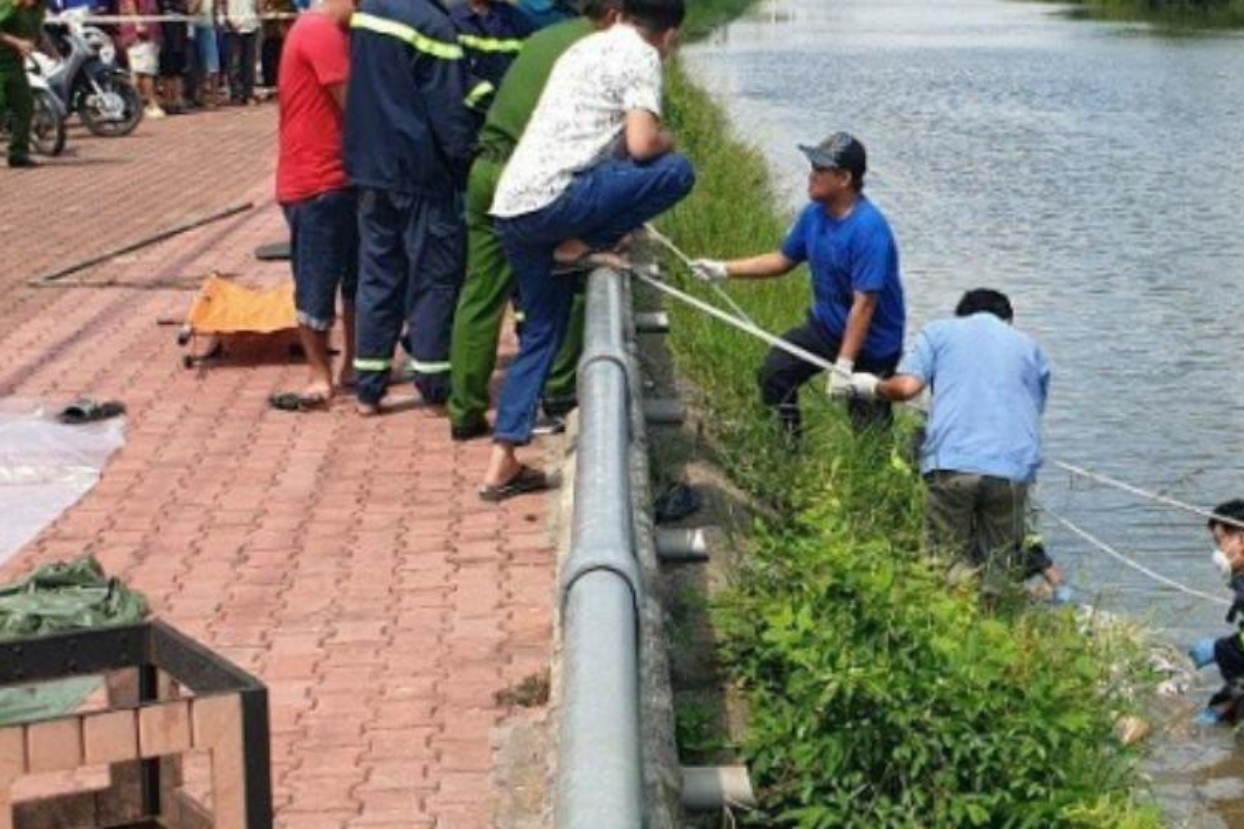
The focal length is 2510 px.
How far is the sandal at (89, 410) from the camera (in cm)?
956.2
